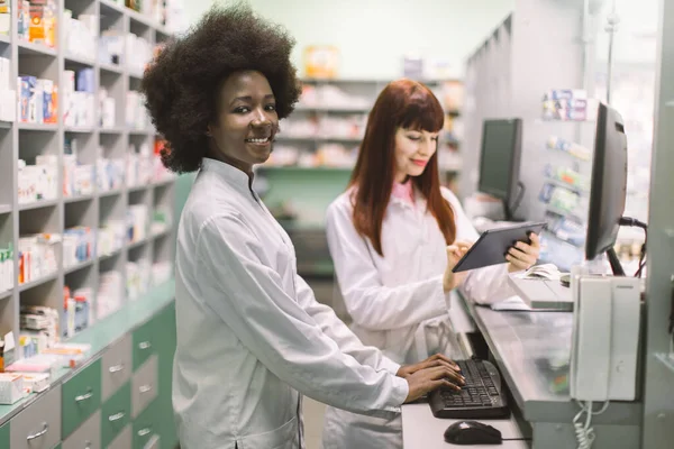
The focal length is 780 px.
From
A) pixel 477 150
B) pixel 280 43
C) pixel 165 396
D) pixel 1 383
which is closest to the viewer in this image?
pixel 280 43

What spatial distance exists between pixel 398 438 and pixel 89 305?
1943mm

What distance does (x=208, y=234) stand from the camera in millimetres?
1679

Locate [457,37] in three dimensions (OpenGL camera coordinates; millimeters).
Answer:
(1452, 2248, -9352)

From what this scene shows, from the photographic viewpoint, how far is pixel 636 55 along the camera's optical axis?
5473 mm

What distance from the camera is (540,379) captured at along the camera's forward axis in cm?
174

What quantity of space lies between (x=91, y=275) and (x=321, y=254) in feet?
17.3

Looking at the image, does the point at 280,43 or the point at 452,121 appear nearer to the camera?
the point at 280,43

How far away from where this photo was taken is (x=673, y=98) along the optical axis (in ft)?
5.33

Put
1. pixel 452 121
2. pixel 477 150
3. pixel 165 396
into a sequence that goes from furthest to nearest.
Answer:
pixel 452 121 → pixel 477 150 → pixel 165 396

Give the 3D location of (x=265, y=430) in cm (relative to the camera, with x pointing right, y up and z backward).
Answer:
(-16, -47, -178)

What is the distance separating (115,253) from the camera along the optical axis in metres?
4.10

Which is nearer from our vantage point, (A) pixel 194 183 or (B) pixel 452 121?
(A) pixel 194 183

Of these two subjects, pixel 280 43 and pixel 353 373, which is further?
pixel 280 43

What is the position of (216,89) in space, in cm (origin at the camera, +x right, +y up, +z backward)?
(-30, 33, -190)

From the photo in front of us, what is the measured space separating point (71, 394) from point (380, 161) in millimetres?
1422

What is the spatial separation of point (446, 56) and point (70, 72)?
6.53 meters

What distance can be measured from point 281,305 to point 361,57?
8107 mm

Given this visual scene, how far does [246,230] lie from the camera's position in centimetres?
172

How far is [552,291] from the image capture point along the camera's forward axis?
1702mm

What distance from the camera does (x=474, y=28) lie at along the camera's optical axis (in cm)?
933

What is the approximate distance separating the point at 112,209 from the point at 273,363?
273 centimetres

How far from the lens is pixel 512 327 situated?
2.37 meters
